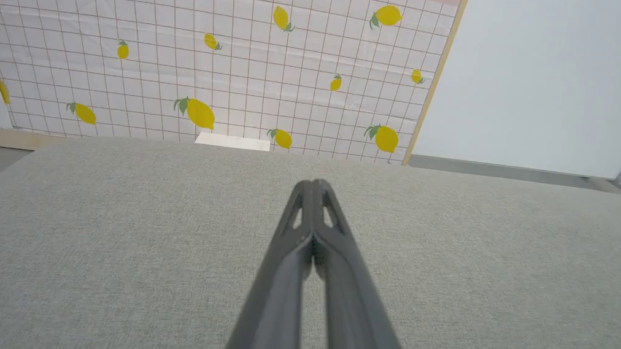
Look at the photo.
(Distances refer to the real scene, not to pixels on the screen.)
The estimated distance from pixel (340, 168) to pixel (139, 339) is 29cm.
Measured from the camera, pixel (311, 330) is 21cm away.
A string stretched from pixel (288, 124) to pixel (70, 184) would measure 62cm.
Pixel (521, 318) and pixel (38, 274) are 37cm apart.
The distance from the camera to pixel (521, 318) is 24cm.
